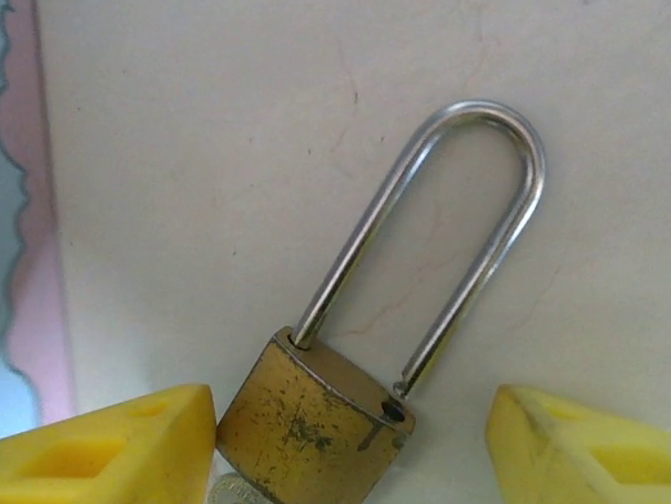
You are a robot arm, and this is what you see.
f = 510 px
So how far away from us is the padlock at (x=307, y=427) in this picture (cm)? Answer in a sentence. Looking through the camera, the padlock at (x=307, y=427) is about 9.0 cm away.
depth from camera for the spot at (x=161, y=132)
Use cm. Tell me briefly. The spot at (x=161, y=132) sits 10.3 cm from the camera.
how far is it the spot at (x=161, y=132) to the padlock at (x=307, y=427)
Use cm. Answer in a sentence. The segment joining the spot at (x=161, y=132) and the padlock at (x=307, y=427) has a length of 6.4 cm.
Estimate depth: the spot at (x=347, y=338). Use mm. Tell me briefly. The depth of the spot at (x=347, y=338) is 100 mm.
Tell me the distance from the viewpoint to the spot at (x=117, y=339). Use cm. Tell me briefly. The spot at (x=117, y=339) sits 11.3 cm from the camera.
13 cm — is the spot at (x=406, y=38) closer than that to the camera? yes
